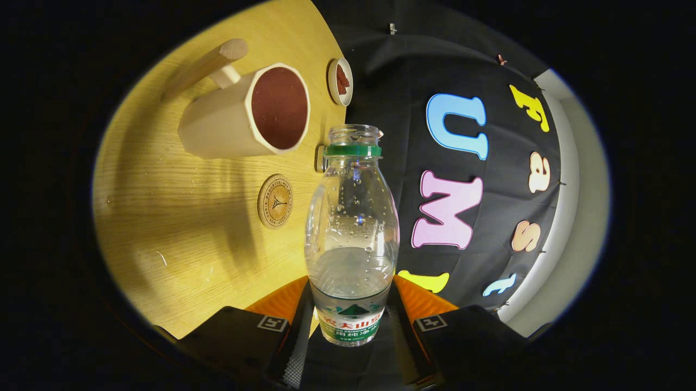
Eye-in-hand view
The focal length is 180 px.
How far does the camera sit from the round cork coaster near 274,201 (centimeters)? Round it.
roughly 27 centimeters
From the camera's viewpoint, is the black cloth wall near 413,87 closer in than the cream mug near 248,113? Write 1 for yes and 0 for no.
0
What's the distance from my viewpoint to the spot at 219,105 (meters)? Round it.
roughly 0.07 meters
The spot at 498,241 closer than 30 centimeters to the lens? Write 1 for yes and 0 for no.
0
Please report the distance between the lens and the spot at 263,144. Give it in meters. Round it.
roughly 0.09 meters
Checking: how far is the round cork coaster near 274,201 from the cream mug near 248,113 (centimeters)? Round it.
roughly 21 centimeters
